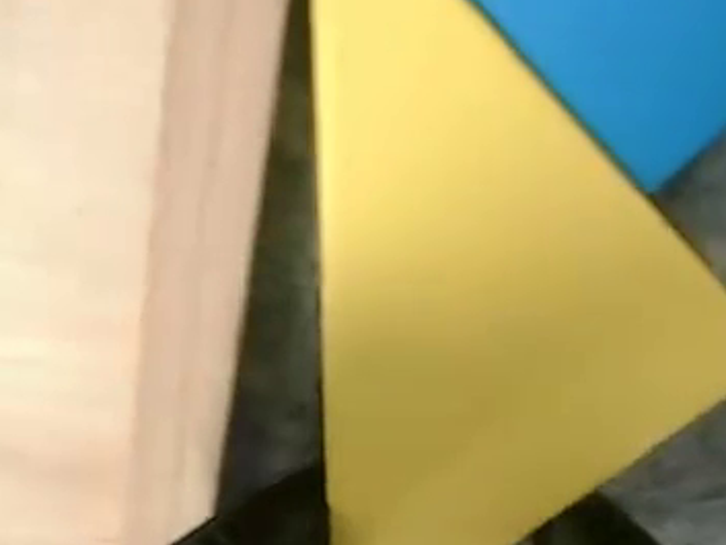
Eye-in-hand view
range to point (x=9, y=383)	0.117 m
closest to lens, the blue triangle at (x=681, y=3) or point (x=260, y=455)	the blue triangle at (x=681, y=3)
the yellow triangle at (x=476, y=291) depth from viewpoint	0.099 m
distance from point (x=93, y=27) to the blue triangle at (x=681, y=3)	0.059 m
